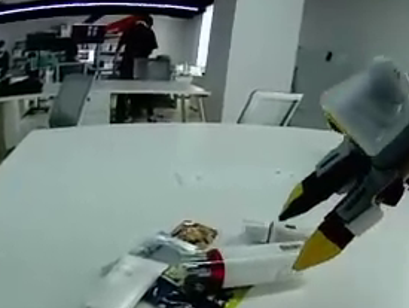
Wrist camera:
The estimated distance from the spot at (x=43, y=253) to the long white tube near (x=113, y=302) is 167 mm.
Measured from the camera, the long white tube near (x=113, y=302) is 276 mm away.
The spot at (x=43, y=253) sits 377 mm from the camera.
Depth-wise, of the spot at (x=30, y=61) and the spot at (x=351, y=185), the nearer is the spot at (x=351, y=185).
